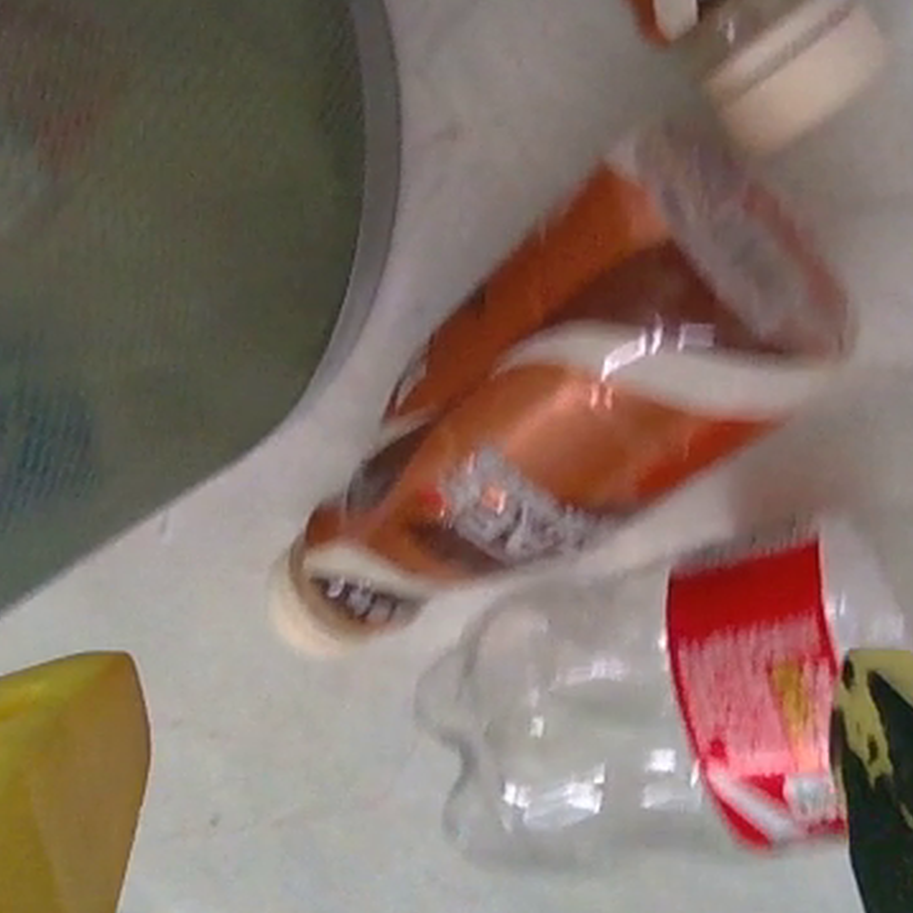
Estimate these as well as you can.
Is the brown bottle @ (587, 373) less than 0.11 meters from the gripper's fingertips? yes
